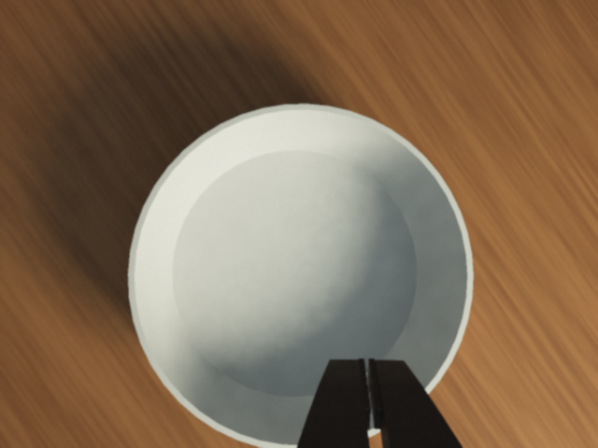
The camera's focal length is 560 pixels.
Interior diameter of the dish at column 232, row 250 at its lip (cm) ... 13
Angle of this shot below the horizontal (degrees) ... 84
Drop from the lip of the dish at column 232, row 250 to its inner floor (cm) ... 3
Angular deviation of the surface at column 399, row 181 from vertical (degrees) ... 23
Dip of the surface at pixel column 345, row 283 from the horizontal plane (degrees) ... 0
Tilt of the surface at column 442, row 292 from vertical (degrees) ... 16
